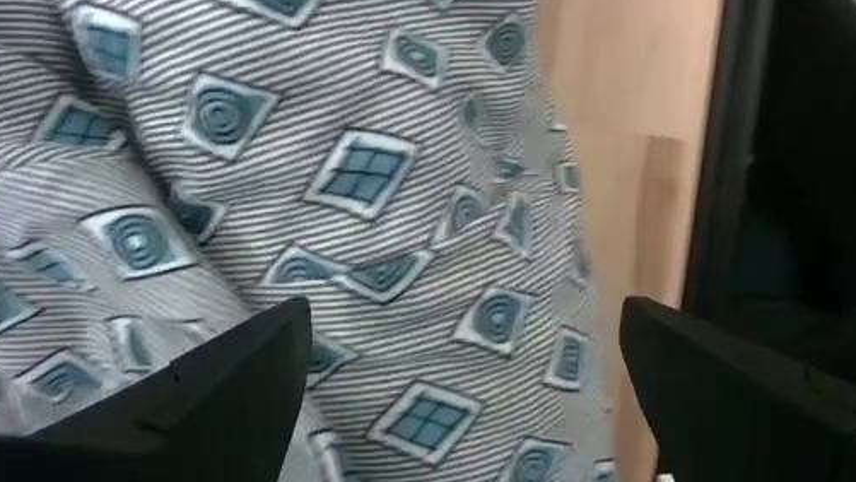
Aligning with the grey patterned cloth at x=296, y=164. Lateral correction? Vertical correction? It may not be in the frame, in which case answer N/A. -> 0.037 metres left and 0.026 metres up in the end effector's frame.
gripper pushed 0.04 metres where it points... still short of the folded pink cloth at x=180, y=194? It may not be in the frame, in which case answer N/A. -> N/A
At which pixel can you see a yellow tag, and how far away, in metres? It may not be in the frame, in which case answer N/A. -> N/A
